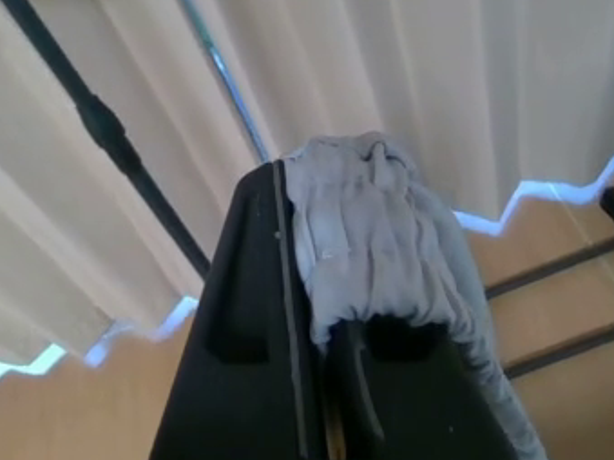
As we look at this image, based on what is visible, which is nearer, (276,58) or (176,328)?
(276,58)

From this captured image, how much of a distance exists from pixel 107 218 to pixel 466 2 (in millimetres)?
723

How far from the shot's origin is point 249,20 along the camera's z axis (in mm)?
840

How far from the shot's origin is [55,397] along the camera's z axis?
1409 mm

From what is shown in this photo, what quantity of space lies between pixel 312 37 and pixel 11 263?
0.745 m

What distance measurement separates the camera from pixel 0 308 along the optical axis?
4.028 feet

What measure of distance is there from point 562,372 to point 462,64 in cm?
60.1

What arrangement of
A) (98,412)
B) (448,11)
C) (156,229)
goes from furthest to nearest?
(98,412) > (156,229) > (448,11)

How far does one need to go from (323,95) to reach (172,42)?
0.278 metres

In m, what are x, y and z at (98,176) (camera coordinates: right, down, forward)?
(-0.365, -0.094, 1.004)

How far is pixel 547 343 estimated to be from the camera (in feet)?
3.893

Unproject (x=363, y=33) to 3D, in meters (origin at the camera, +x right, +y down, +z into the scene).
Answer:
(0.083, -0.297, 0.890)

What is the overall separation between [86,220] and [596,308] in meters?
0.988

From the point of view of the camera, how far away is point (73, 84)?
52.5 centimetres

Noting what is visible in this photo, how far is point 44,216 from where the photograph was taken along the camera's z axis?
1.007m

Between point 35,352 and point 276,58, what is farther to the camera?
point 35,352

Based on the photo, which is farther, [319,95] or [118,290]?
[118,290]

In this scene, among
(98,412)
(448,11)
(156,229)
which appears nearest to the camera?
(448,11)

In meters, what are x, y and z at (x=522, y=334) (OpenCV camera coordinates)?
(0.418, 0.202, 1.206)

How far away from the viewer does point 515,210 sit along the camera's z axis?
1.355 meters

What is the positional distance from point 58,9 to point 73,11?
21 mm

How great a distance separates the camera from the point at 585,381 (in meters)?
1.131

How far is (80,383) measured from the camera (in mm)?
1413
